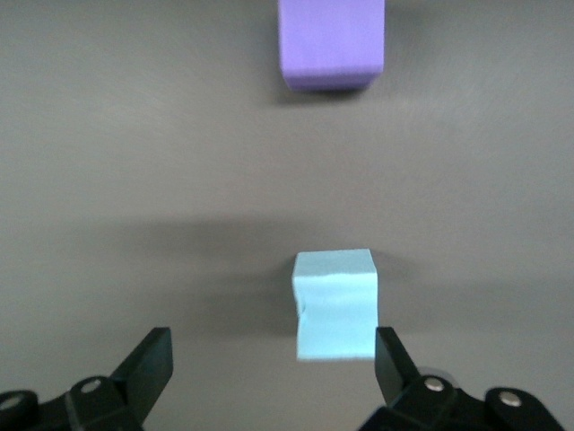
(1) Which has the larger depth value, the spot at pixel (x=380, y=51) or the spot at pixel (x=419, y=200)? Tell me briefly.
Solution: That's the spot at pixel (x=419, y=200).
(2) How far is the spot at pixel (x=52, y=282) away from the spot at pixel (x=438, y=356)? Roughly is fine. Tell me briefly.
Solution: About 0.36 m, straight-line.
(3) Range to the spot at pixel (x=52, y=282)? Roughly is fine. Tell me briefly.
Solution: 0.32 m or so.
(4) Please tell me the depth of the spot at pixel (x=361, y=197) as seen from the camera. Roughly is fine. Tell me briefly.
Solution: About 0.28 m from the camera.
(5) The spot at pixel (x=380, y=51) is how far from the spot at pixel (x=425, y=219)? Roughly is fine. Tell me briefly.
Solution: ~0.14 m
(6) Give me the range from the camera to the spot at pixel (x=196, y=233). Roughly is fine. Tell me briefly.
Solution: Maybe 0.30 m.
